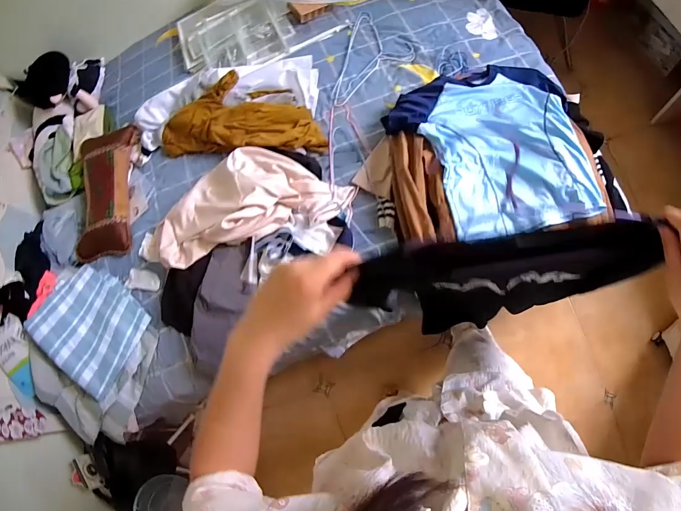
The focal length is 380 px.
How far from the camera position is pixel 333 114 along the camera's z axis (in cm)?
112.2

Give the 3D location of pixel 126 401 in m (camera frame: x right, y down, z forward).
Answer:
(-0.717, 0.458, 1.036)

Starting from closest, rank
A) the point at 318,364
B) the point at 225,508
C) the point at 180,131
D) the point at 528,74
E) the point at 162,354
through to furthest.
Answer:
the point at 225,508 → the point at 528,74 → the point at 162,354 → the point at 180,131 → the point at 318,364

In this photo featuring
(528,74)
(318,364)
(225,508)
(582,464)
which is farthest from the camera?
(318,364)

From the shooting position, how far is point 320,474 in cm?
41.0

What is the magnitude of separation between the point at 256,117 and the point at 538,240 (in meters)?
1.003

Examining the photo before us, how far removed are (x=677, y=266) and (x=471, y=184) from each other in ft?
2.212

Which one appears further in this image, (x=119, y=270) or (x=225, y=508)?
(x=119, y=270)

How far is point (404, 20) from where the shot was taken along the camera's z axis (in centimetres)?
113.2

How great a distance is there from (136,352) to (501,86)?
1.389m

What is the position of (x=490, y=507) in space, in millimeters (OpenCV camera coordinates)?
(93, 175, 206)

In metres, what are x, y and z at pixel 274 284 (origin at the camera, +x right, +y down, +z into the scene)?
(-0.062, 0.027, 0.353)

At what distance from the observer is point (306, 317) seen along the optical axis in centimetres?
35.7

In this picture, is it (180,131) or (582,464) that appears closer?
(582,464)

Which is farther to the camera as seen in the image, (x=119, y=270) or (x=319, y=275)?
(x=119, y=270)

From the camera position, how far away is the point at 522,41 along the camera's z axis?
1.034m

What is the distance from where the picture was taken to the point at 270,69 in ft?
3.761

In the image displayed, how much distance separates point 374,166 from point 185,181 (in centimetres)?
65.2

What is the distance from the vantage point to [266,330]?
1.167 ft

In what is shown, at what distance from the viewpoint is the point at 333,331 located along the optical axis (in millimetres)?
1004

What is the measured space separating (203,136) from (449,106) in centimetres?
76.9

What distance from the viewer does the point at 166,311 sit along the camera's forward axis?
3.561ft

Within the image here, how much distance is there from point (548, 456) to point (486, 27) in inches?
50.67
